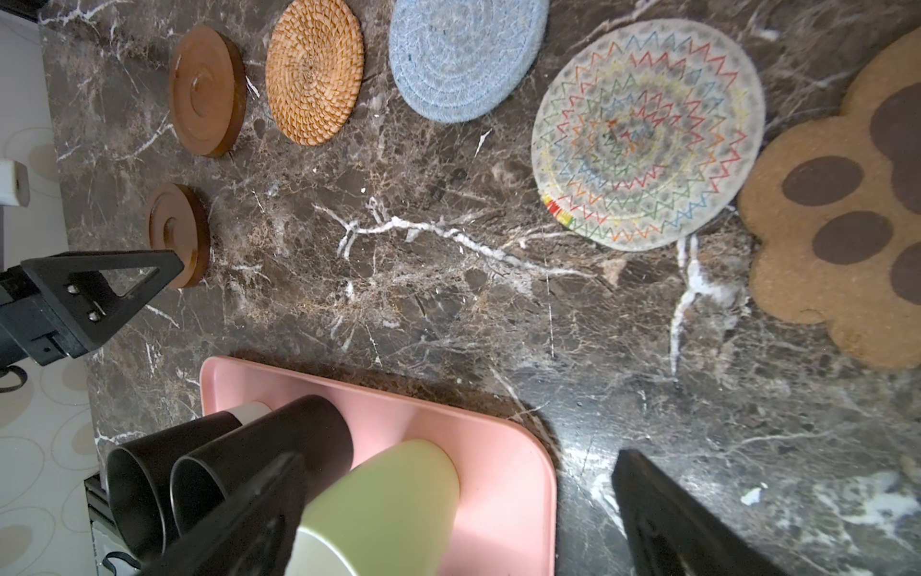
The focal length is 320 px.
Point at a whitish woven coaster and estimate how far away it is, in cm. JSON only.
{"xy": [648, 135], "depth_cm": 16.5}
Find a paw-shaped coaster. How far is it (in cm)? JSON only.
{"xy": [838, 210], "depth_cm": 14.0}
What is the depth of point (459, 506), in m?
0.24
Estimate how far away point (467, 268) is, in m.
0.22
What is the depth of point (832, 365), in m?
0.15
